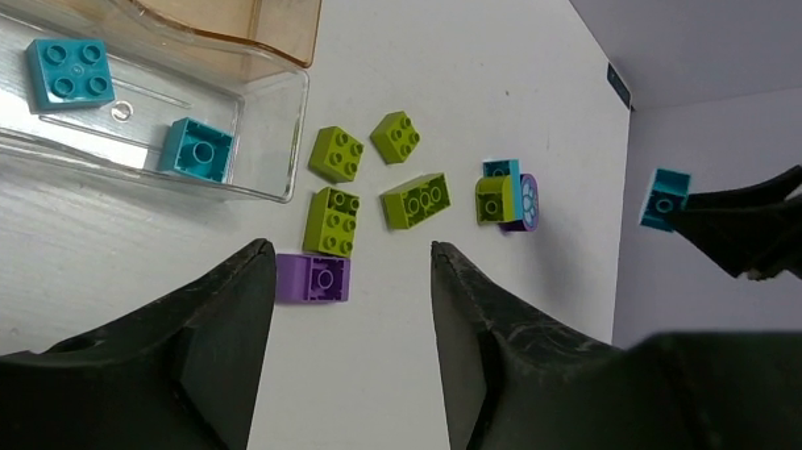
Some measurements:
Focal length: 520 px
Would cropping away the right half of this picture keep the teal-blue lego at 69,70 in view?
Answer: yes
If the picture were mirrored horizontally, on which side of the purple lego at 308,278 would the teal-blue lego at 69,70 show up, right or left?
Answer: right
